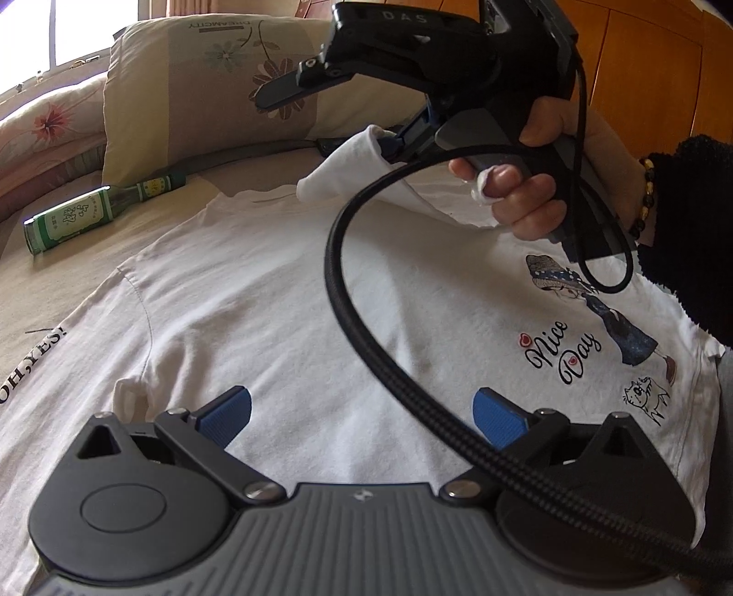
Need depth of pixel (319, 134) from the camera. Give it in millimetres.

515

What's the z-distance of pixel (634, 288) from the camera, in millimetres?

286

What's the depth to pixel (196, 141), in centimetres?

40.7

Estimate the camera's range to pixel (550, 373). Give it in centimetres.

20.2

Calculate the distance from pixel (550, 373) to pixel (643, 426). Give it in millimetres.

87

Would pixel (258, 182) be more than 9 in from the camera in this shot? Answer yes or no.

Yes

